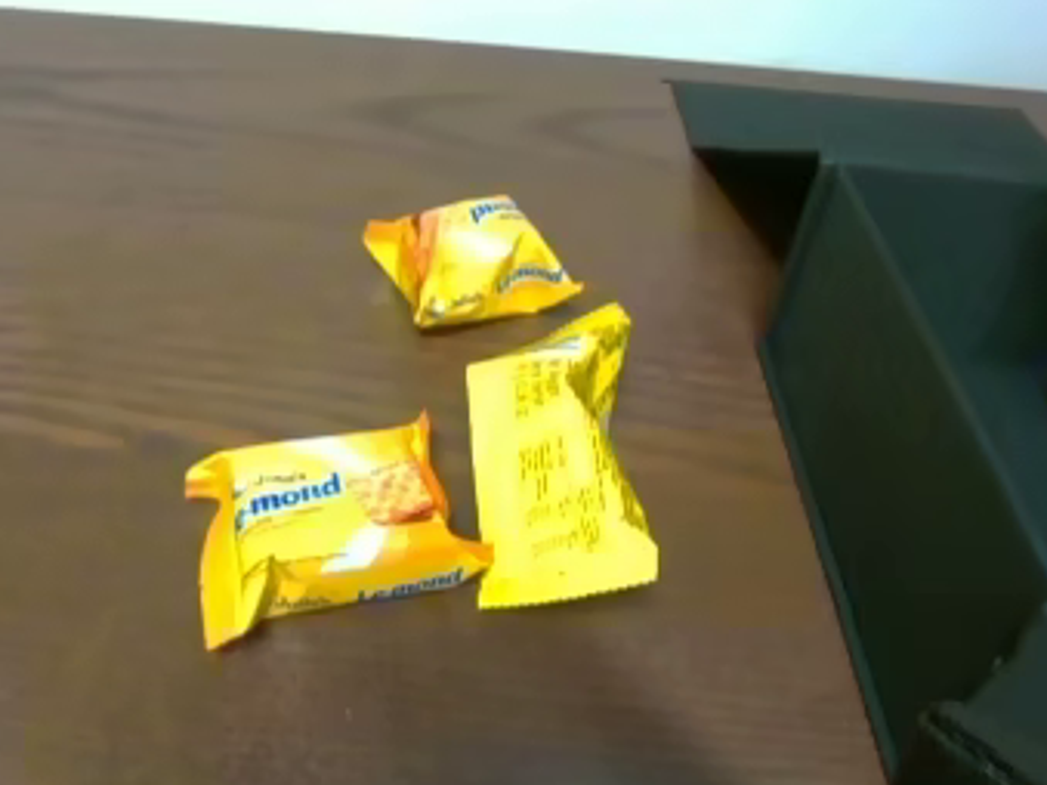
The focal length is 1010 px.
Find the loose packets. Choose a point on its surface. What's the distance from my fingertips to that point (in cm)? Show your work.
Where the fingertips would meet: at (416, 750), depth ≈ 9.5 cm
Loose packets: at (335, 523), depth ≈ 27.6 cm
Ahead = object depth - fingertip depth = 27.6 - 9.5 = 18.1 cm
Right of the fingertips ≈ -2.4 cm
Down from the fingertips ≈ 0.2 cm
Straight-line distance = sqrt(ahead^2 + right^2 + down^2) = sqrt(18.1^2 + (-2.4)^2 + 0.2^2) = 18.3 cm
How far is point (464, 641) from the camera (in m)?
0.280
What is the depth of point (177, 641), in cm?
27.5
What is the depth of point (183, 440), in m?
0.333
